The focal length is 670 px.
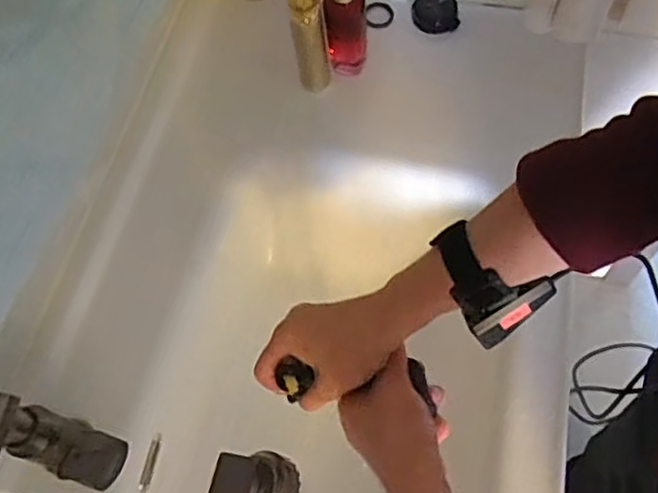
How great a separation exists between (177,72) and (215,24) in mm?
74

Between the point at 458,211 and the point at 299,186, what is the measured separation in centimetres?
18.4

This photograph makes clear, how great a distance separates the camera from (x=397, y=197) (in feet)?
2.42

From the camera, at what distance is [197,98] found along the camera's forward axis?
83.2 cm

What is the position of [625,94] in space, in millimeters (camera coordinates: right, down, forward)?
(413, -211, 881)

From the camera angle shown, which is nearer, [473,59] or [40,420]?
[40,420]

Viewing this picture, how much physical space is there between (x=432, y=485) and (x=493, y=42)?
562 millimetres

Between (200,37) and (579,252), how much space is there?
570 mm

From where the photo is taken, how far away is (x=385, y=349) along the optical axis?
18.67 inches

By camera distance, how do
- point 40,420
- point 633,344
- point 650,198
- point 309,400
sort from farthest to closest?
1. point 633,344
2. point 40,420
3. point 309,400
4. point 650,198

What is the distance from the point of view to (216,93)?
83.0 centimetres

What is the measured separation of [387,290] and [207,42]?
47.6cm

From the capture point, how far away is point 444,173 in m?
0.72

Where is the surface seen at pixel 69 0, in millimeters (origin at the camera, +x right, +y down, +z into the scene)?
(-130, -126, 341)

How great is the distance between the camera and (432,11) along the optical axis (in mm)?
786

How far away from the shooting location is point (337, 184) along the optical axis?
0.75m

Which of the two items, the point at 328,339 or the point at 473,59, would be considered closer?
the point at 328,339

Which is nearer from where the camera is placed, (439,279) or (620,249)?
(620,249)

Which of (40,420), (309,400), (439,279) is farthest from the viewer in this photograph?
(40,420)

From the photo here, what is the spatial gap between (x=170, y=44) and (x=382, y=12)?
10.29 inches

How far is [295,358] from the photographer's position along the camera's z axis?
1.641ft

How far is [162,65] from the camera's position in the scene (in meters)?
0.82

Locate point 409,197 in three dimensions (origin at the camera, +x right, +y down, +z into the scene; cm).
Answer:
(9.2, -5.6, 73.5)
